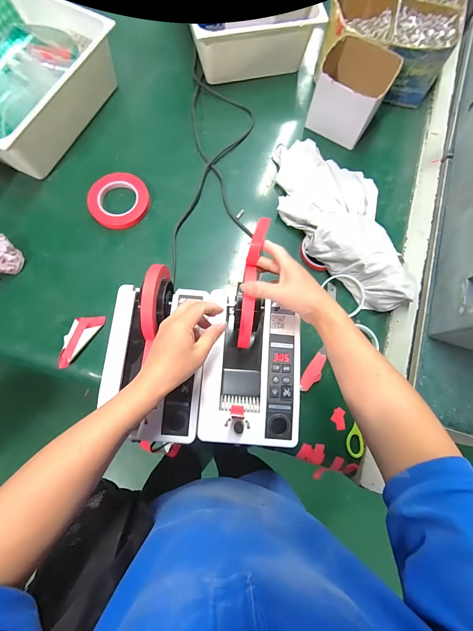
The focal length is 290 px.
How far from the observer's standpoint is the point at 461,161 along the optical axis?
0.618 meters

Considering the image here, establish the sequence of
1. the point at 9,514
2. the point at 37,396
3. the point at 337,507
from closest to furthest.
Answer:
the point at 9,514
the point at 337,507
the point at 37,396

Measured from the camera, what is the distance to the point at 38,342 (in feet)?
1.726

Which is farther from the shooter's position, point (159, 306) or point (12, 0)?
point (12, 0)

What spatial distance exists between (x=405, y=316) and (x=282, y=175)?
38.7cm

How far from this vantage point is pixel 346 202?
59.3 cm

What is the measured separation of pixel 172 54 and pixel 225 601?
1.000 meters

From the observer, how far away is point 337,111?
598 mm

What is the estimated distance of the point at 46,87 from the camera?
54.6 cm

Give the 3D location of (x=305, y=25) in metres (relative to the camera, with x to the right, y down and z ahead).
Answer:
(0.146, -0.614, 0.605)

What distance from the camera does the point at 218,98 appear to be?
68.5 centimetres

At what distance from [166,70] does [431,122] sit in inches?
25.72

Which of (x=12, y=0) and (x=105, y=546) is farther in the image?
(x=12, y=0)

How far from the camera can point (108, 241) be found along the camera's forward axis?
0.586 meters

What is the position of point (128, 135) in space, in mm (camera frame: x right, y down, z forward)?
(-257, -427, 680)

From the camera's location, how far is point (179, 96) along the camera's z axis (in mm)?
694

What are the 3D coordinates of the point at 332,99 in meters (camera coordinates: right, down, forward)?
(0.197, -0.441, 0.585)

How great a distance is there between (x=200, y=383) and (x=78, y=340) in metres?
0.275

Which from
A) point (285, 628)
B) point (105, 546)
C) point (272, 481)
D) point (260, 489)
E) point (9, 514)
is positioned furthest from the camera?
point (272, 481)

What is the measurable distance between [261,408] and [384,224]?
0.492 metres

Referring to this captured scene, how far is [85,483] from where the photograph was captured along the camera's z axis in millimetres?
243

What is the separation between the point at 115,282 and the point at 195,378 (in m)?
0.304

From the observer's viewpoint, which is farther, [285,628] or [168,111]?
[168,111]
